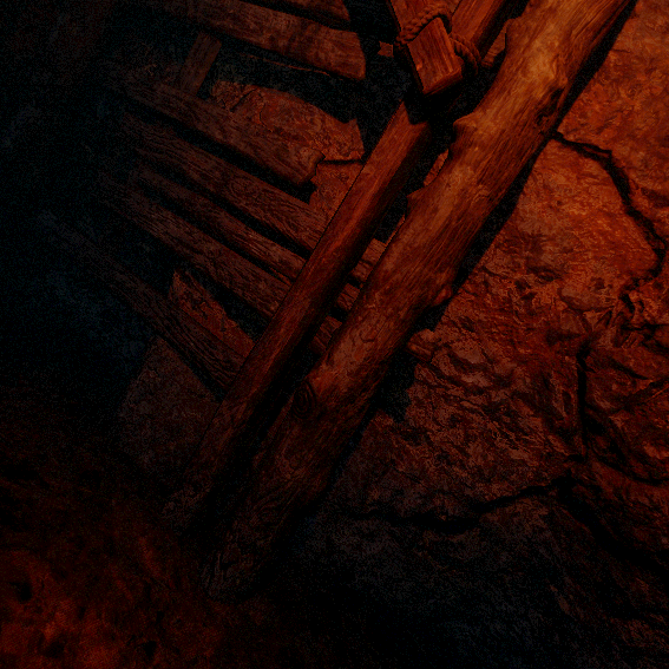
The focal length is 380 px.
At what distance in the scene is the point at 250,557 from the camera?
1.94m

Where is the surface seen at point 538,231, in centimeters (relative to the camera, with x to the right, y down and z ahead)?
(121, -60, 229)

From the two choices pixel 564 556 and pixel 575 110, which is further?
pixel 564 556

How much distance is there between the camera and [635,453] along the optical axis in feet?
6.55

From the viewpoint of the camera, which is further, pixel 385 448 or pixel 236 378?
pixel 385 448

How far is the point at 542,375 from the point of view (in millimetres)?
2321

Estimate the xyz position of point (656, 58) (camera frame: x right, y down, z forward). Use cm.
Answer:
(171, -146, 210)

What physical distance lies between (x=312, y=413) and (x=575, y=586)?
6.66ft

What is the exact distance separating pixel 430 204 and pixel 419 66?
2.08 feet

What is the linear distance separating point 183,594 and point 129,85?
3600 mm

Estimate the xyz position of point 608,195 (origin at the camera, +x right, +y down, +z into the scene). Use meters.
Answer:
(1.50, -0.76, 2.14)

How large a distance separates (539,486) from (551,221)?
5.33ft

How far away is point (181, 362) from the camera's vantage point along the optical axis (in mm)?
2599

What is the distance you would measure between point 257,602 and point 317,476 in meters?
0.86

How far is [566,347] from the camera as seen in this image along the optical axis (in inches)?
88.7

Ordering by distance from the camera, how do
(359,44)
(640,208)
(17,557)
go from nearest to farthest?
(17,557)
(640,208)
(359,44)

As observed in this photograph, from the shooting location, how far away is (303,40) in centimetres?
247

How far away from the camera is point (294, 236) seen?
7.68ft

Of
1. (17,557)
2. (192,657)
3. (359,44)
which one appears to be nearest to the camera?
(17,557)

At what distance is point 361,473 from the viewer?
8.57 ft

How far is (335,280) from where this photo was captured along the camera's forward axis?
2.06 metres

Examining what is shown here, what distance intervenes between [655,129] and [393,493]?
258 cm
